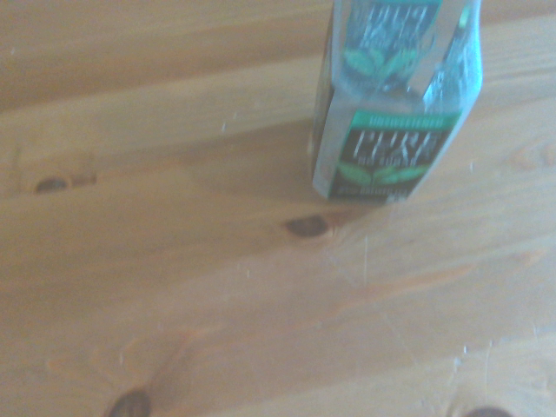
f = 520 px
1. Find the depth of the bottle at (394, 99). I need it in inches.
~8.3 in
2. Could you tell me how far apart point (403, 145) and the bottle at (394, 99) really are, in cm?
~3.0 cm
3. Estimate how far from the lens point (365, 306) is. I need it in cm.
~27.9 cm
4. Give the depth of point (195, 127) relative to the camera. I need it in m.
~0.313 m
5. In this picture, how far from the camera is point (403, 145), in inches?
~9.2 in
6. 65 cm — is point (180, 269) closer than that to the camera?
yep
